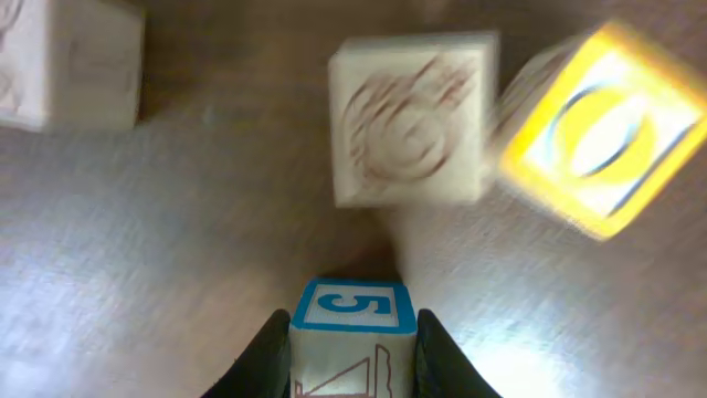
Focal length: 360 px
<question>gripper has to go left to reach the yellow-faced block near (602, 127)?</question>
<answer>No.</answer>
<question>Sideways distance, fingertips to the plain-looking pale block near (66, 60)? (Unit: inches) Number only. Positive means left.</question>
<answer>2.5</answer>
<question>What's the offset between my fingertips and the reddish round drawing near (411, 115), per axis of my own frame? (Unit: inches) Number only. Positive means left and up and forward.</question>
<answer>[-0.5, 2.2, -0.1]</answer>
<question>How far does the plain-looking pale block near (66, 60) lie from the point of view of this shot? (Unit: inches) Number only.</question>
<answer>3.1</answer>
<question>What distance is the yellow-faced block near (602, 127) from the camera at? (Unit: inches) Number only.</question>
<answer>2.7</answer>
